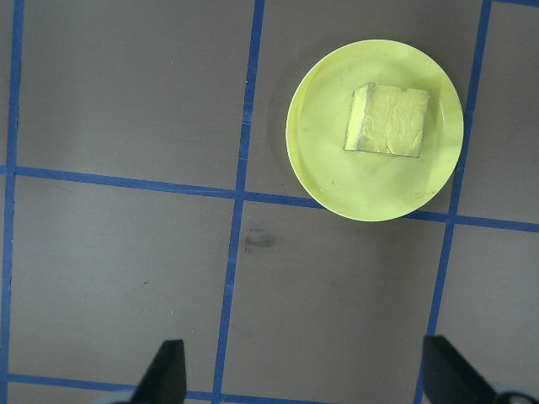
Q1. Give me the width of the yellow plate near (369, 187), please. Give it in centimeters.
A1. approximately 18.4 cm

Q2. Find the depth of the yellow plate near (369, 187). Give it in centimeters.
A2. approximately 42.3 cm

